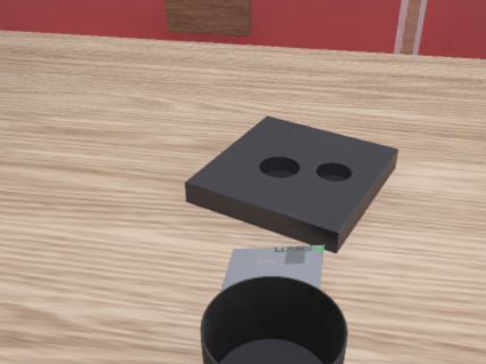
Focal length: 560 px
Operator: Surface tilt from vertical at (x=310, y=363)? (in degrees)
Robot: 90
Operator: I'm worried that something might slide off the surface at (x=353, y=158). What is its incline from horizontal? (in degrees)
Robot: 0
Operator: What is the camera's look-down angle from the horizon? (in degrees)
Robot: 33
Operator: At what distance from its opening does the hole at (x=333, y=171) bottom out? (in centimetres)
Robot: 1.2
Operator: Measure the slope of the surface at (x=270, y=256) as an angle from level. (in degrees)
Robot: 11
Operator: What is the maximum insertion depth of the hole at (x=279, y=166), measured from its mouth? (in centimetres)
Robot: 1.4
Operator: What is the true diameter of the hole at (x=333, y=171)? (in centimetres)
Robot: 2.9
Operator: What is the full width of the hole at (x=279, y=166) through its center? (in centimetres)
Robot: 3.4
